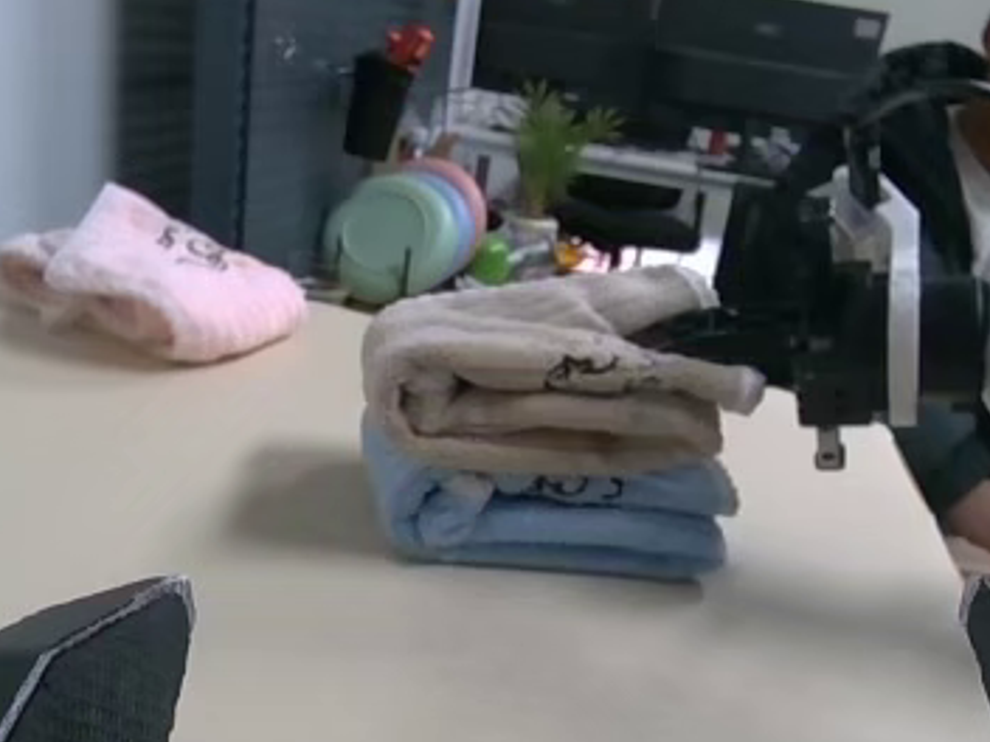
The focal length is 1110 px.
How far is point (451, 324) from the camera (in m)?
0.439
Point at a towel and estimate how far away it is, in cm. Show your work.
Position in the image: (516, 375)
Edges: (365, 399), (712, 364)
Size in pixels = √((712 - 365)² + (399 - 364)²) = 349 px
Physical size ≈ 13.4 cm
Depth = focal length × physical size / size in pixels = 1110 × 13.4 / 349 = 42.6 cm
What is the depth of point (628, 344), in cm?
43.4
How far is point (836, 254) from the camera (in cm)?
41.4
